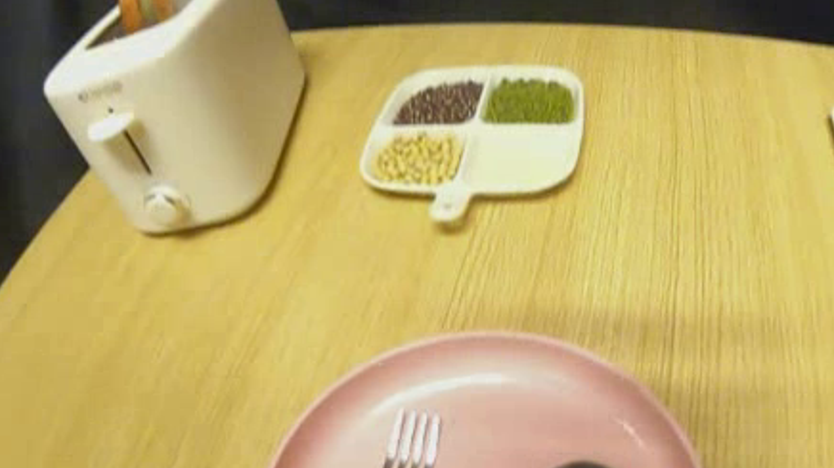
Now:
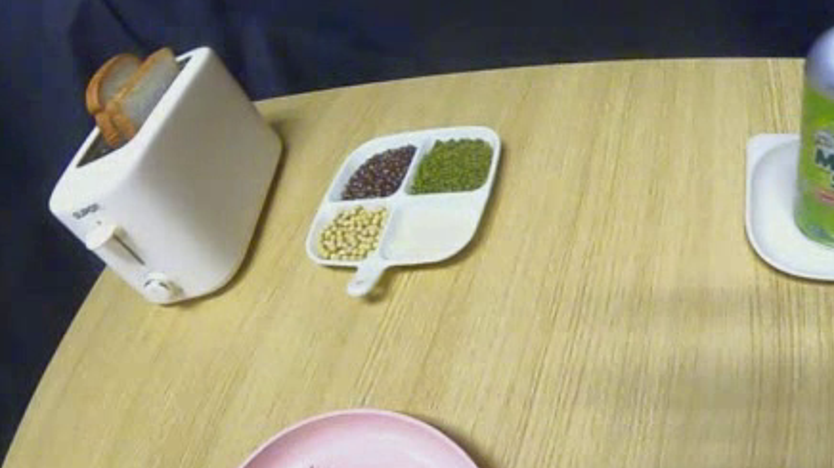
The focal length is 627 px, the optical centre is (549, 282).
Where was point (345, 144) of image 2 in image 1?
[384, 77]
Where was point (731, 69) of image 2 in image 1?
[791, 50]
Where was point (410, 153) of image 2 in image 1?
[474, 87]
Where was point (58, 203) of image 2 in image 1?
[58, 85]
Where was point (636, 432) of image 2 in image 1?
[789, 367]
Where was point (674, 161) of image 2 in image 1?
[758, 122]
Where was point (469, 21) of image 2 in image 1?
out of view
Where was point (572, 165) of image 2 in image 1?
[657, 114]
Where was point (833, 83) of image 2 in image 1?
out of view
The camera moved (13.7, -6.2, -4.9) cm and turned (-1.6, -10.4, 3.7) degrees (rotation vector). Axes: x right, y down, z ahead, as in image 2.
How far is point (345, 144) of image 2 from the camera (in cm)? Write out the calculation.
Match in image 1: (384, 77)
Lens distortion: too large to triangulate
Depth ≈ 60.5 cm
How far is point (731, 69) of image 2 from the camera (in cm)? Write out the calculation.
Match in image 1: (791, 50)
Lens distortion: too large to triangulate
Depth ≈ 52.6 cm
